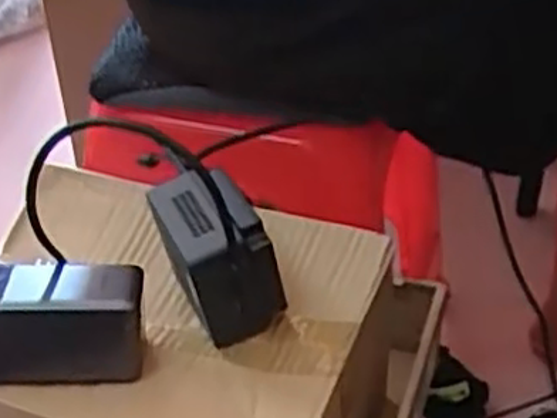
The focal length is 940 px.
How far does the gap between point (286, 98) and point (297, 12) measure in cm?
12.4

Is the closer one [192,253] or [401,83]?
[192,253]

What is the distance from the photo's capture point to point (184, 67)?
72.2 centimetres

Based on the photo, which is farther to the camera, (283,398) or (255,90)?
(255,90)

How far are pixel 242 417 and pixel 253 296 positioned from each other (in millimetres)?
67

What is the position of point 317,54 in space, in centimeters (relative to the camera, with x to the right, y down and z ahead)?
(2.7, -10.7, 65.6)

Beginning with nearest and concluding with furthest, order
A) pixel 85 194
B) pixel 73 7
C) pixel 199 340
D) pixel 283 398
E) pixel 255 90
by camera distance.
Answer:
pixel 283 398 → pixel 199 340 → pixel 85 194 → pixel 255 90 → pixel 73 7

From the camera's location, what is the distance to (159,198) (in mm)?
536

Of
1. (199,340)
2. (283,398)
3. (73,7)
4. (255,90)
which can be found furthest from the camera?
(73,7)

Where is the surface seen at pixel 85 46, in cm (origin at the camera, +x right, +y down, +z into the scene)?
(-21.3, -18.0, 104.2)

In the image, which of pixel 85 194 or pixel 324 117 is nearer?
pixel 85 194

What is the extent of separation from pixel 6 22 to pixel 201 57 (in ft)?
3.408

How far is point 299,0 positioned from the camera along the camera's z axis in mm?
606

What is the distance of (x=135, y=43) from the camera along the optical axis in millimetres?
817

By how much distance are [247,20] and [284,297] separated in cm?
20.2

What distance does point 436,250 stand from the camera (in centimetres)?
119.5

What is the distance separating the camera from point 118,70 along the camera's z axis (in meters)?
0.756

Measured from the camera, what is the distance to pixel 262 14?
62.6 cm

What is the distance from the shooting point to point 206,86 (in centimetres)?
72.4

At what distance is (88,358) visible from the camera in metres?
0.504

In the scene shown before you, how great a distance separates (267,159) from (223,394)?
0.919 feet

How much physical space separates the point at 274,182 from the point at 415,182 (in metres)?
0.387

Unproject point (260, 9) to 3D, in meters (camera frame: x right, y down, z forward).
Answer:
(-0.012, -0.131, 0.620)
